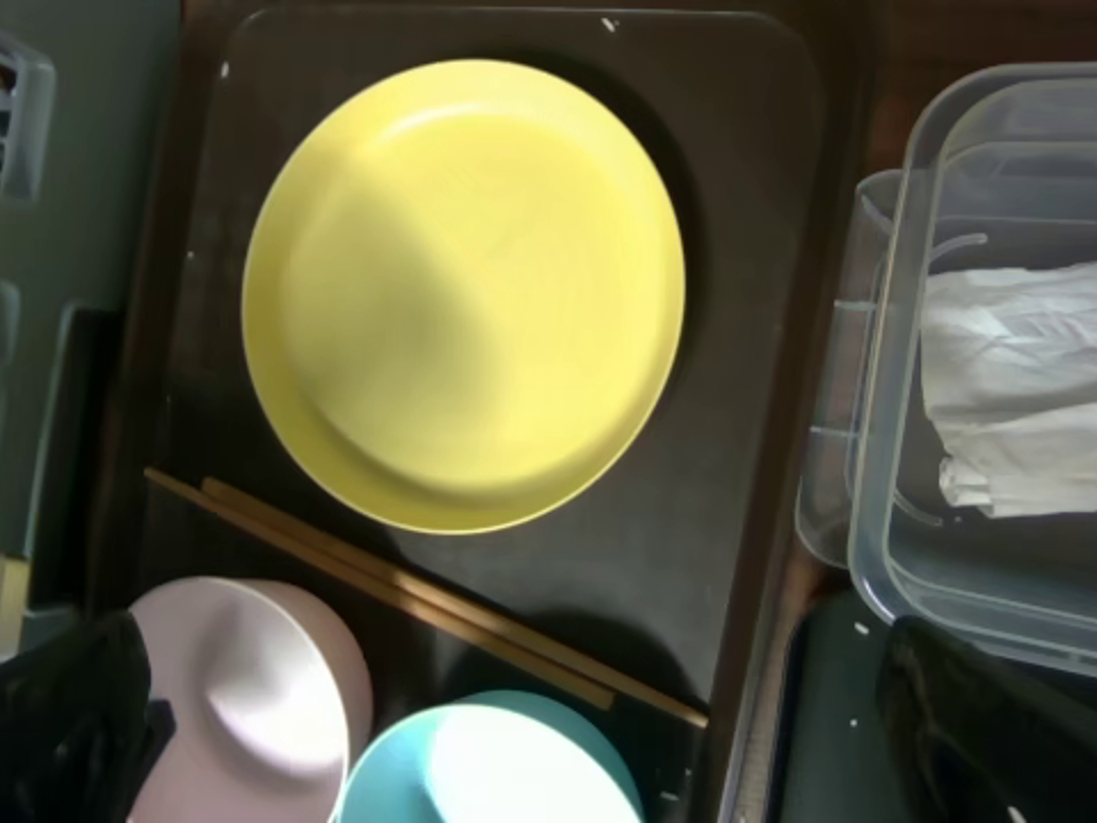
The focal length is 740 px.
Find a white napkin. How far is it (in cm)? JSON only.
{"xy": [1082, 389], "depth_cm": 22.9}
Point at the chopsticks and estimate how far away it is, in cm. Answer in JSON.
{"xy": [444, 600], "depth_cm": 30.8}
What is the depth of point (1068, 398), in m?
0.229
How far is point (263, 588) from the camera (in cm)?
31.5
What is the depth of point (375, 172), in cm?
32.0
